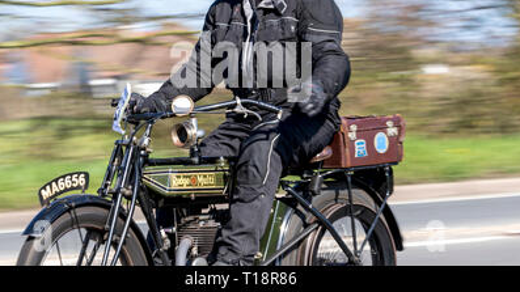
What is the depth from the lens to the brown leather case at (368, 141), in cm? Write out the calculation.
Edges: (329, 145), (403, 141)
True size parallel to the image plane ≈ 35.0 cm
Size in the image = √((403 − 329)² + (145 − 141)²) = 74 px
Focal length ≈ 1820 px
Distance from the camera = focal length × true size / size in the image = 1820 × 35.0 / 74 = 860.8 cm
